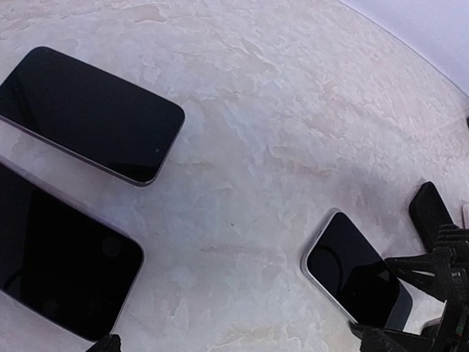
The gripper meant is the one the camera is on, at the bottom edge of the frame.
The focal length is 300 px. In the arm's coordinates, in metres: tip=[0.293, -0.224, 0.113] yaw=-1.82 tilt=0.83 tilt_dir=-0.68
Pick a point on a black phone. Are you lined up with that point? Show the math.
Black phone: at (341, 262)
Going straight down, the gripper lands at: (174, 320)
Offset right in the picture ≈ 0.147 m
Offset up in the picture ≈ 0.040 m
Picture right, in the arm's axes = (cos(yaw), sin(yaw)) = (cos(-1.82), sin(-1.82)) = (-0.247, -0.969)
Picture up, in the arm's axes = (-sin(yaw), cos(yaw)) = (0.969, -0.247)
Move = offset right × picture right + offset up × picture up = 0.147 × (-0.247, -0.969) + 0.040 × (0.969, -0.247) = (0.002, -0.152) m
Target = tip + move = (0.293, -0.224) + (0.002, -0.152) = (0.295, -0.376) m
Length of the move = √(0.002² + (-0.152)²) = 0.152 m
Lined up (within 0.02 m)? 0.152 ≥ 0.02, so no
